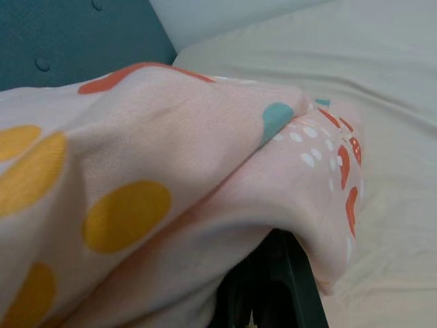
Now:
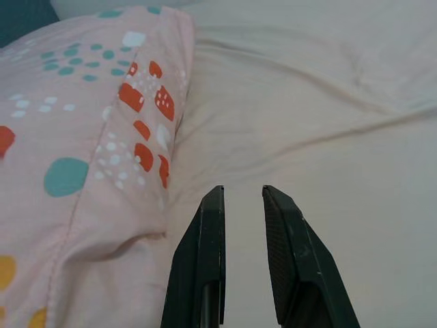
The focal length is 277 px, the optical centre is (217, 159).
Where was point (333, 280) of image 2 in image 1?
on the gripper
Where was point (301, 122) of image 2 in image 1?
out of view
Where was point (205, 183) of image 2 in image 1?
[384, 300]
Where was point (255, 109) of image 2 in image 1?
[430, 200]
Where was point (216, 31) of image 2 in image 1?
[354, 62]
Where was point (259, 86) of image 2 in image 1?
[429, 162]
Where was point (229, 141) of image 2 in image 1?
[403, 245]
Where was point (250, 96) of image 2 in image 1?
[420, 178]
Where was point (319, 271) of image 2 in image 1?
on the gripper
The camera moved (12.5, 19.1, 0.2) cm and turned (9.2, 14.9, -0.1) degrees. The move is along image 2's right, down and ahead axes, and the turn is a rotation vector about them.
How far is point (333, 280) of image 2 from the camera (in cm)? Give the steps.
Same point in image 1: it moves with the camera, so can't triangulate
Depth ≈ 6.7 cm
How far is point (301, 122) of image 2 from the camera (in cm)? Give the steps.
Same point in image 1: out of view, so can't triangulate
Depth ≈ 37.2 cm
